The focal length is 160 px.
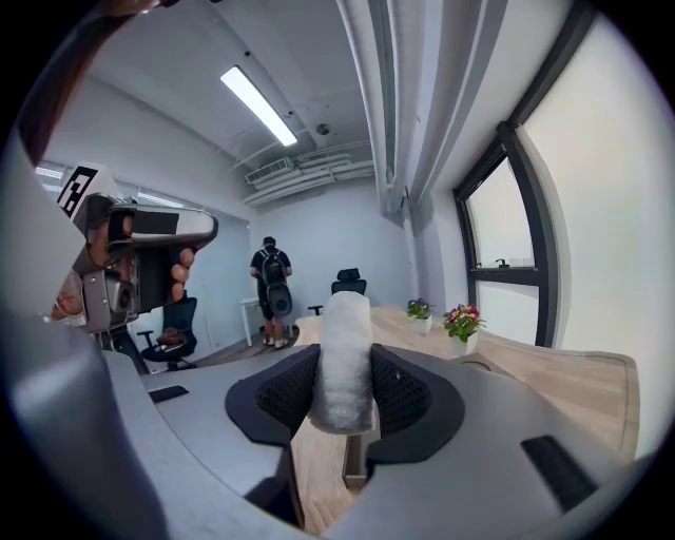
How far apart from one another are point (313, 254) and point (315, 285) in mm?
578

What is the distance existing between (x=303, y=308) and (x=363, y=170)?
2.739m

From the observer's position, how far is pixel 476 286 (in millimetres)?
1280

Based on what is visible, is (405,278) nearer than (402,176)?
No

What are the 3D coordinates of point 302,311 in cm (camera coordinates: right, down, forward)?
(-83.4, 86.3, 300.9)

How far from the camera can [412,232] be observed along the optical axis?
6.963 feet

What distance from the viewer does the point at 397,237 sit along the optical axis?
8.550 feet

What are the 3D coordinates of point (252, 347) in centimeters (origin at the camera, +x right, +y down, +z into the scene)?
(-147.0, 127.5, 218.0)

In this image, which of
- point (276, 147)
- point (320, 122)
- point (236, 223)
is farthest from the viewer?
point (236, 223)

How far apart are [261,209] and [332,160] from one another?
79.68 inches

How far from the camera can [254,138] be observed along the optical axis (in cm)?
202.8

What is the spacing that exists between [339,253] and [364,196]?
114.5 centimetres

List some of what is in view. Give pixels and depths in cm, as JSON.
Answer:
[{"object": "white fuzzy cylinder", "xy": [344, 333], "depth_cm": 10.0}]

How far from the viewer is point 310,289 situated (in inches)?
116.65

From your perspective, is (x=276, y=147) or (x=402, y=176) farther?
(x=276, y=147)

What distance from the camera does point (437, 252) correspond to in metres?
1.571

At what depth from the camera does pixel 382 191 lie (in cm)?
183.2

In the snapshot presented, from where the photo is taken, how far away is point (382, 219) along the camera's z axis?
8.760ft
